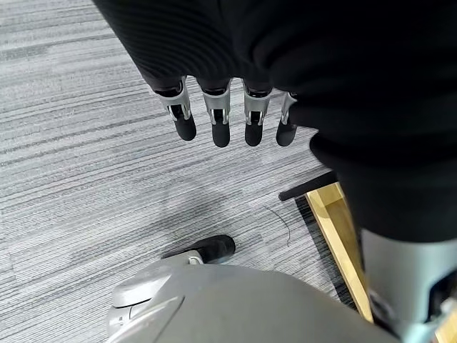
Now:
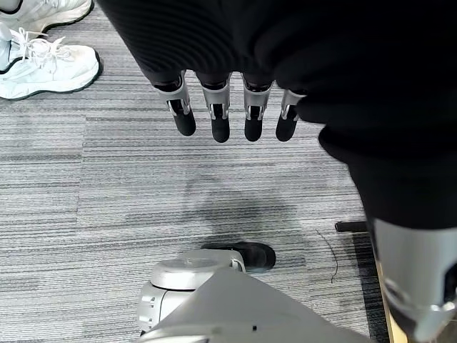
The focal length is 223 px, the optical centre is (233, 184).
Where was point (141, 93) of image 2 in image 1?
[45, 123]
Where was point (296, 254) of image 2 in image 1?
[252, 233]
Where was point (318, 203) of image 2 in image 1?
[260, 181]
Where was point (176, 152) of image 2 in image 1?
[104, 174]
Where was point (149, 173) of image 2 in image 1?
[81, 204]
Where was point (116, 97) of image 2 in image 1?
[18, 134]
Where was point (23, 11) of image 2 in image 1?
out of view
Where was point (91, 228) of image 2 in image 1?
[35, 280]
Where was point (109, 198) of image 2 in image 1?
[45, 243]
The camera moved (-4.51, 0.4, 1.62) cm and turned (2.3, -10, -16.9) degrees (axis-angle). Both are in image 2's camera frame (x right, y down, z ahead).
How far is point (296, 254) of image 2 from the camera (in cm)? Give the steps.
In image 1: (252, 233)
Lens distortion: small
Without the rotation = (252, 233) rotated by (-2.3, 10, 16.9) degrees = (275, 253)
Disparity in x = 275 − 296 = -21 px
Pixels from centre = 275 − 233 = 42 px
Depth = (focal length × move right − pixels from centre × move ahead) ÷ disparity = (223 × (-4.51) − 42 × 1.62) ÷ (-21) = (-1005.73 − 68.04) ÷ (-21) = -1073.77 ÷ (-21) = 51.1 cm
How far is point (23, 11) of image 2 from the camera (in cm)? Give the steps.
In image 1: out of view, so can't triangulate
Depth ≈ 55.0 cm
